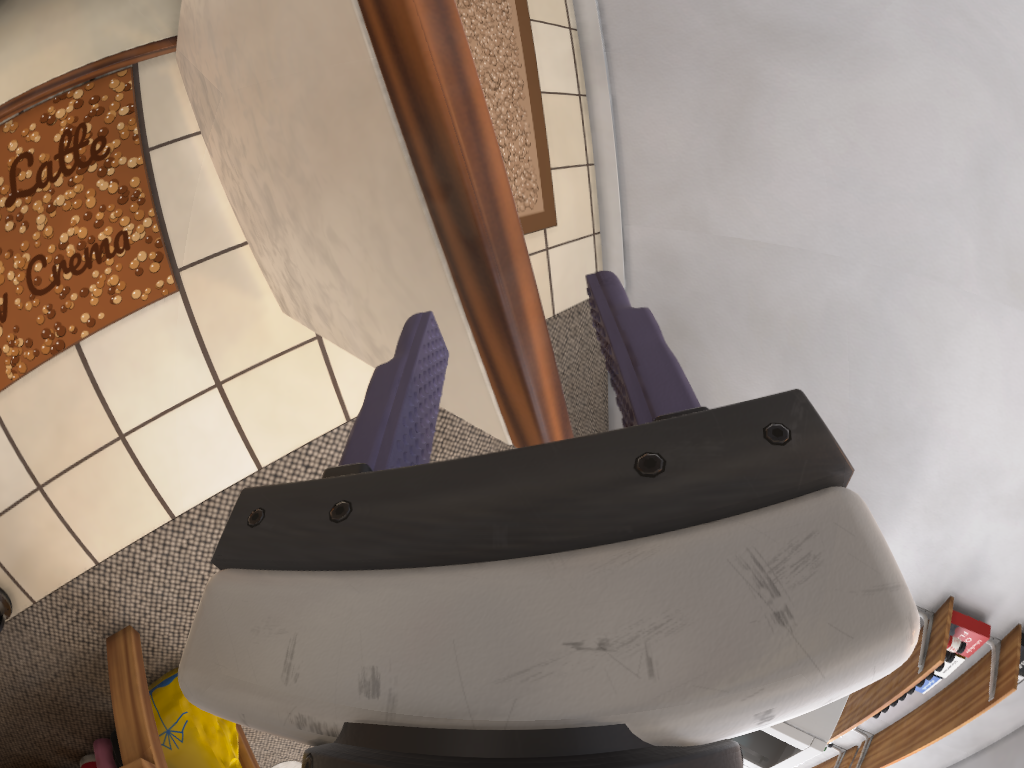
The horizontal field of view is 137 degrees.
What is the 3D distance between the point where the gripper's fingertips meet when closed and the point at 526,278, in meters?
0.033

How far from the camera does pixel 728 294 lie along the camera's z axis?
107.4 cm

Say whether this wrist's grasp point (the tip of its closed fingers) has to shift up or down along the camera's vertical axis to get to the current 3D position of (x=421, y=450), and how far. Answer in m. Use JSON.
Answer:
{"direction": "down", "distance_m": 0.042}

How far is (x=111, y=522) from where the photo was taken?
1.766 ft

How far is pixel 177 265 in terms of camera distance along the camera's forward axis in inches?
21.74

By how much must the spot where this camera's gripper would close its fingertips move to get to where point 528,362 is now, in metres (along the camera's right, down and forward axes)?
(0.007, 0.015, 0.041)

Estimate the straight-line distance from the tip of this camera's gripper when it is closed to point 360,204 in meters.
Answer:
0.126

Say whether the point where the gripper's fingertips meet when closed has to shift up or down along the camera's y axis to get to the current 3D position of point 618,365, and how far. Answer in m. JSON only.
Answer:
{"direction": "down", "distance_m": 0.020}

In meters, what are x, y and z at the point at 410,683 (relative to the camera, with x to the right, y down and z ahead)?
(-0.012, 0.035, 0.041)

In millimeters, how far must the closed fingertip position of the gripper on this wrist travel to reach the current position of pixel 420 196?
71

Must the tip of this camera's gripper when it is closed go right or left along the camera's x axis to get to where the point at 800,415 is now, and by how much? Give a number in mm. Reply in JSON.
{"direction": "right", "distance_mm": 45}

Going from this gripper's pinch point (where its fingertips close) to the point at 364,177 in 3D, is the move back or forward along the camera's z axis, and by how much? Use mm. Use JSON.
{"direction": "forward", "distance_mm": 39}

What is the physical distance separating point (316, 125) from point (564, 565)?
24.8 centimetres

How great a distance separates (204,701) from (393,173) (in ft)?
0.633

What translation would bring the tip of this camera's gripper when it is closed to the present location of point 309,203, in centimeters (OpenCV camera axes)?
(-14.5, -10.5, 11.4)

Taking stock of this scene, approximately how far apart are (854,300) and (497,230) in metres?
1.071

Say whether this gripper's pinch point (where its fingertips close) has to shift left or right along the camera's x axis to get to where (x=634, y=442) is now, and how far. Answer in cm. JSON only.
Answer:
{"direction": "right", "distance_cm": 1.8}

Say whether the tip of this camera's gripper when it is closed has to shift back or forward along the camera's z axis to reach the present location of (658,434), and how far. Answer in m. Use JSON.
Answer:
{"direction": "back", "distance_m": 0.088}

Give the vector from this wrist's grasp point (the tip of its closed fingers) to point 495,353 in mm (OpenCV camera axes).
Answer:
(-8, 10, 51)

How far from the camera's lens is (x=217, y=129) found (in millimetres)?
354
